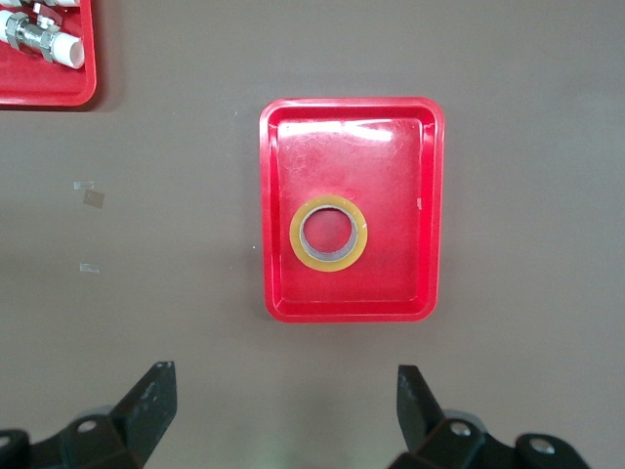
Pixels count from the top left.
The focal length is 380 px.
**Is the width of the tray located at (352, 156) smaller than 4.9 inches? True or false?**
false

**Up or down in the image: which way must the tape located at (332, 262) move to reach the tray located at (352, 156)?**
up

